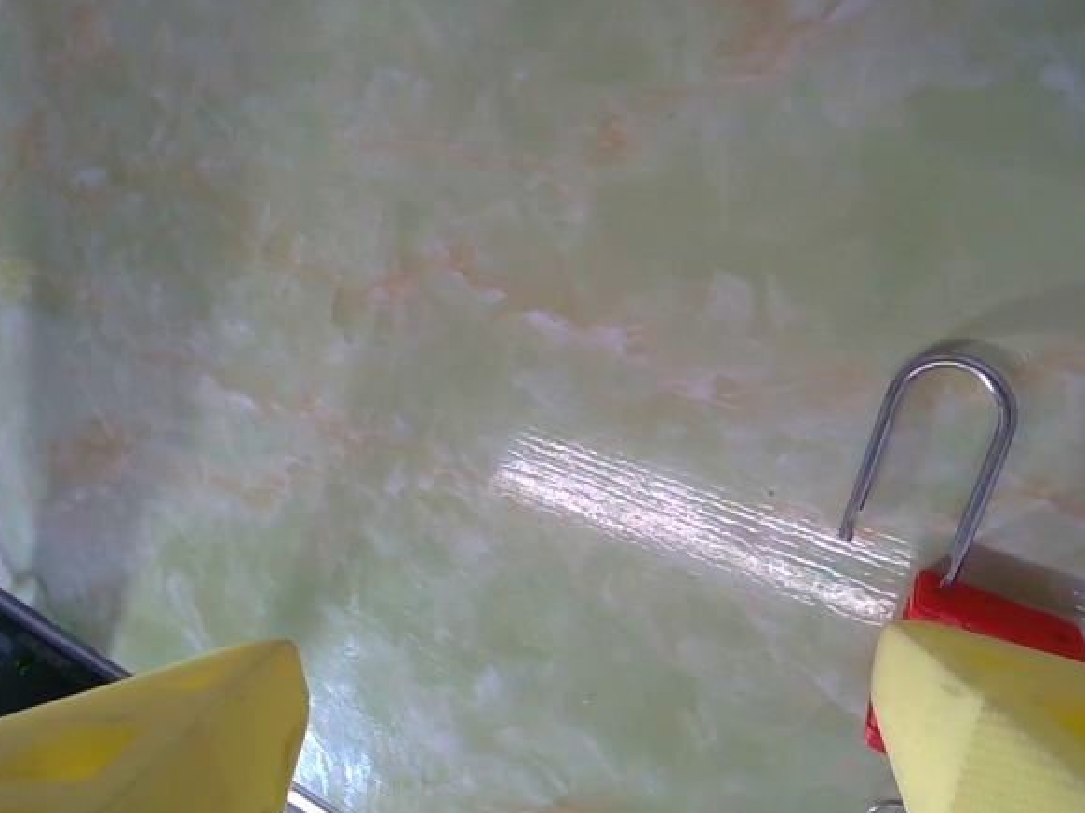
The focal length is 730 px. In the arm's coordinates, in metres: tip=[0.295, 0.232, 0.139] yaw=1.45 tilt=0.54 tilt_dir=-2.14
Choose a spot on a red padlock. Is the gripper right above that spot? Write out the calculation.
Red padlock: pixel (985, 613)
Where the gripper would land: (798, 427)
Error right in the picture ≈ 0.048 m
Error up in the picture ≈ -0.039 m
Picture right, in the arm's axes = (cos(yaw), sin(yaw)) = (cos(1.45), sin(1.45)) = (0.121, 0.993)
Picture up, in the arm's axes = (-sin(yaw), cos(yaw)) = (-0.993, 0.121)
Move = error right * picture right + error up * picture up = 0.048 * (0.121, 0.993) + (-0.039) * (-0.993, 0.121) = (0.045, 0.043) m
New position = tip + move = (0.295, 0.232) + (0.045, 0.043) = (0.340, 0.275) m
Distance to move = sqrt(0.045^2 + 0.043^2) = 0.062 m
Lined up (within 0.02 m)? 0.062 >= 0.02, so no
